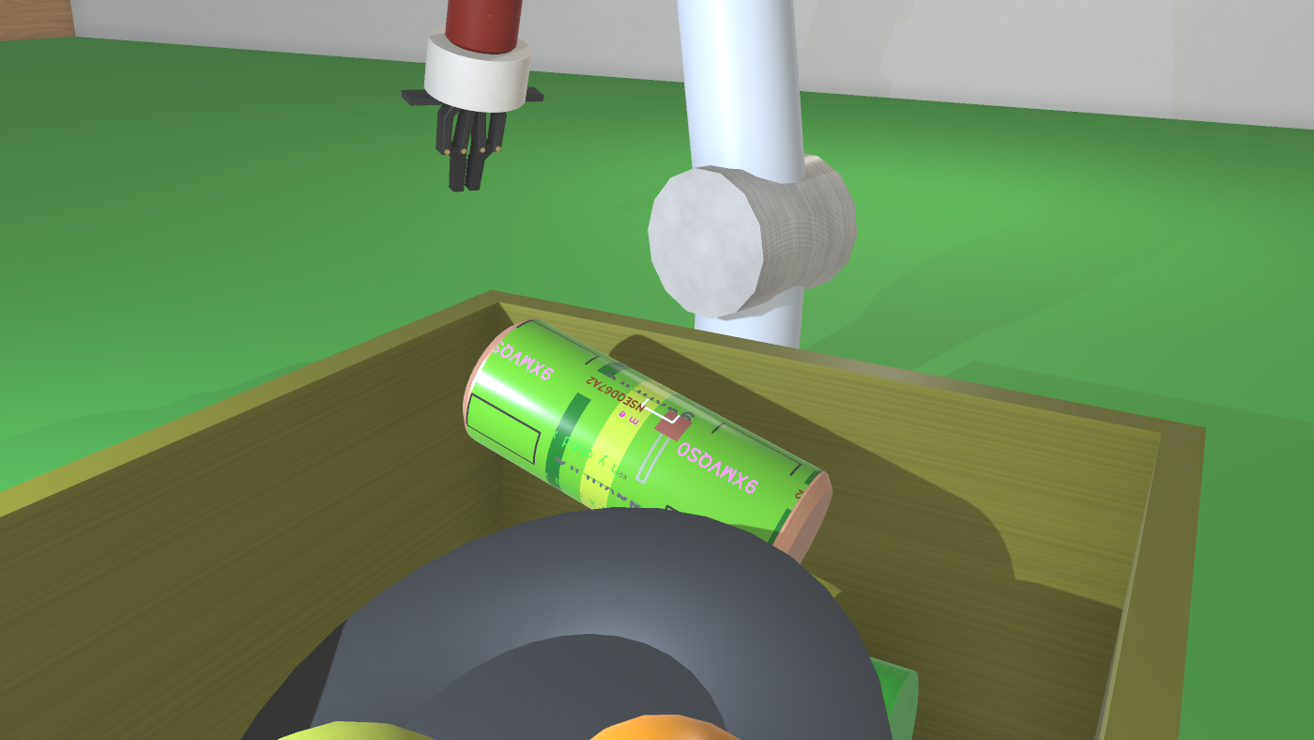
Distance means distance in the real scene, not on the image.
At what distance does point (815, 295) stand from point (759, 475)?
2.476ft

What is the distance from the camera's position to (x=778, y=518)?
14.09 inches

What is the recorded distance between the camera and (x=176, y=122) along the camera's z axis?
6.606ft

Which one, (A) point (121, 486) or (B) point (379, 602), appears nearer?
(A) point (121, 486)

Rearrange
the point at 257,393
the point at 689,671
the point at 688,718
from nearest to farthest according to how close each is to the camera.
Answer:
the point at 688,718 → the point at 689,671 → the point at 257,393

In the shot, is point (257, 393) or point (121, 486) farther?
point (257, 393)

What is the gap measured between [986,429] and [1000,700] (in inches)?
4.49

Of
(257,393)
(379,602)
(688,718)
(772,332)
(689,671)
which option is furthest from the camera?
(772,332)

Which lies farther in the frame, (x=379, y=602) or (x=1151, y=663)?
(x=379, y=602)

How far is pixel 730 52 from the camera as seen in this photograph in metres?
0.679

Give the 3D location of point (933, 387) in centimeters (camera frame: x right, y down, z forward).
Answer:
(10.3, 0.6, 40.2)

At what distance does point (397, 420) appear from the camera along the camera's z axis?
0.434 meters

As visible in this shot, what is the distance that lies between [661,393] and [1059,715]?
200 mm

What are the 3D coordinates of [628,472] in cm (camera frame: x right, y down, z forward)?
(-1.0, 3.6, 37.5)

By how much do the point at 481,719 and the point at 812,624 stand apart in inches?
3.99

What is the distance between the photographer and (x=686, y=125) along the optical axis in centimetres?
219.8

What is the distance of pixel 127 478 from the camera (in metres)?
0.323

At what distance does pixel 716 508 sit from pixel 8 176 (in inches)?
59.62

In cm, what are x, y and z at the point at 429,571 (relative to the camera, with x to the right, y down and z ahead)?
(-7.5, 6.6, 35.5)

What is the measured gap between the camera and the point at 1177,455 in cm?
35.1

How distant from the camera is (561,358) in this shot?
1.297 ft

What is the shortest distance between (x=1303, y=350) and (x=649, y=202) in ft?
2.674

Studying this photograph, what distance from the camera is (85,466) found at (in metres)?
0.319
